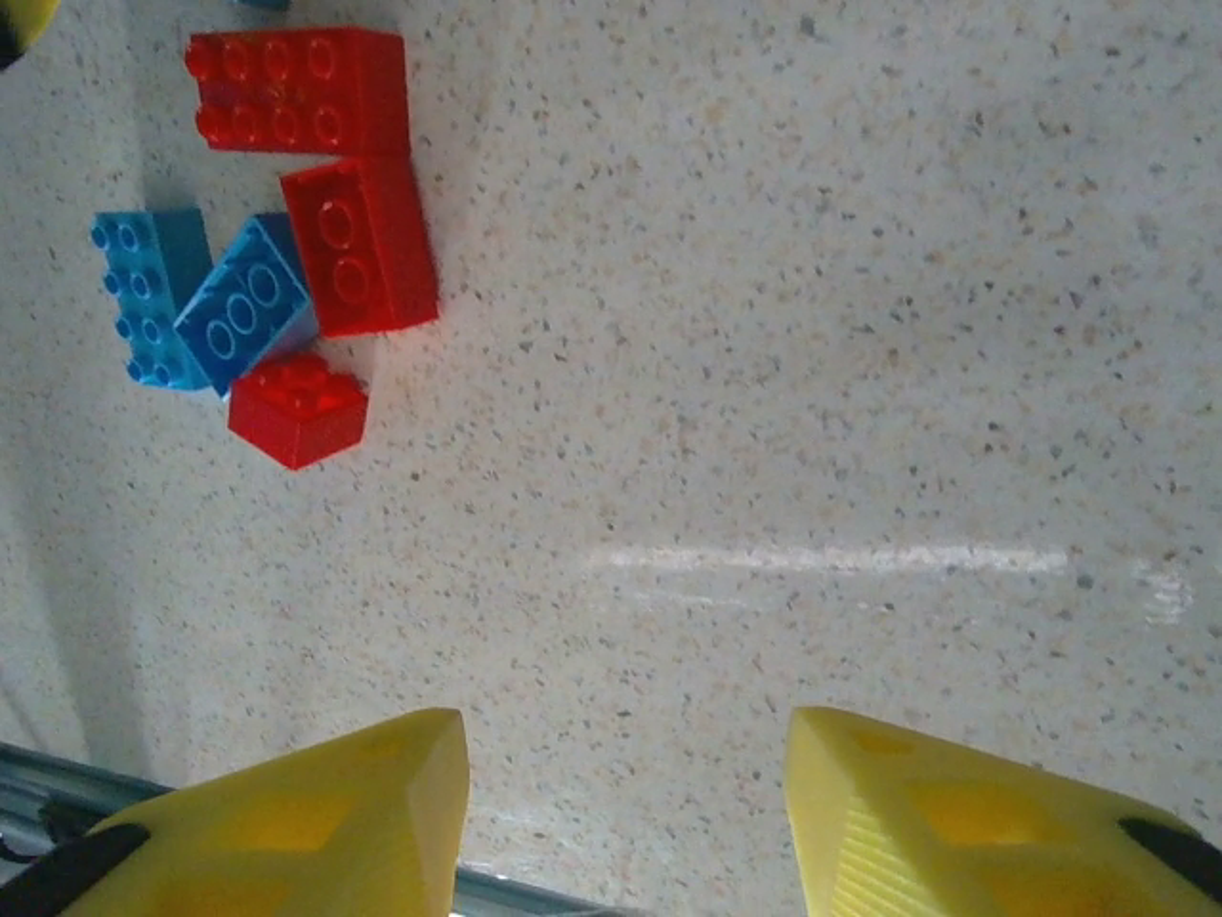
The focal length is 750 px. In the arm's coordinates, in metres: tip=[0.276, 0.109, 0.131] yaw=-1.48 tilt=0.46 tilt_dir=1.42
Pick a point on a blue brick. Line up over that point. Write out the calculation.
Blue brick: at (249, 316)
Spot straight below the gripper: (822, 450)
Error right in the picture ≈ -0.184 m
Error up in the picture ≈ 0.029 m
Picture right, in the arm's axes = (cos(yaw), sin(yaw)) = (cos(-1.48), sin(-1.48)) = (0.091, -0.996)
Picture up, in the arm's axes = (-sin(yaw), cos(yaw)) = (0.996, 0.091)
Move = error right × picture right + error up × picture up = -0.184 × (0.091, -0.996) + 0.029 × (0.996, 0.091) = (0.012, 0.186) m
New position = tip + move = (0.276, 0.109) + (0.012, 0.186) = (0.288, 0.295) m
Length of the move = √(0.012² + 0.186²) = 0.186 m
Lined up already (within 0.02 m)? 0.186 ≥ 0.02, so no
